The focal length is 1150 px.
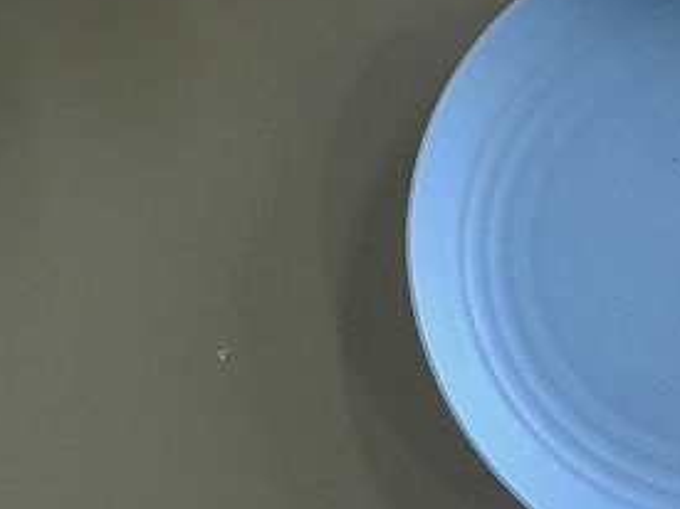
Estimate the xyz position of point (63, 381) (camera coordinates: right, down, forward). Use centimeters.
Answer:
(-9.7, 4.5, 39.9)

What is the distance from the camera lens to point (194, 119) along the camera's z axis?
1.349 ft

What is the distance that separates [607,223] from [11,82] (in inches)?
8.61

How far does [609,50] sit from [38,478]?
0.819 ft

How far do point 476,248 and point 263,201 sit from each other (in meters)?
0.076

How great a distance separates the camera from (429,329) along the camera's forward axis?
385mm

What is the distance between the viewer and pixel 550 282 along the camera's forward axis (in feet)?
1.326

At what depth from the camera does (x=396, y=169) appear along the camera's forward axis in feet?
1.350

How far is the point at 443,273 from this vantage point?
393 mm

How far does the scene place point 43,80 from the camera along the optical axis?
41.2cm

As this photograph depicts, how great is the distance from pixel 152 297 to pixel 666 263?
179mm

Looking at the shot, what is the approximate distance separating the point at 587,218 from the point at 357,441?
11.1cm

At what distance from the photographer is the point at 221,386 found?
0.401m

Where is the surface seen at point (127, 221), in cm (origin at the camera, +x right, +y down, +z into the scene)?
(-7.6, -1.2, 40.7)

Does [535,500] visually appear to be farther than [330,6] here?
No

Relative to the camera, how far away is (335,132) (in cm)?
41.2

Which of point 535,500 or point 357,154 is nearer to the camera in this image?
point 535,500

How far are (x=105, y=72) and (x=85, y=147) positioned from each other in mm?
28

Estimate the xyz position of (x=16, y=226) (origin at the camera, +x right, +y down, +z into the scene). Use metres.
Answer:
(-0.116, -0.010, 0.405)

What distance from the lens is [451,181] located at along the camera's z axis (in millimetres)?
395
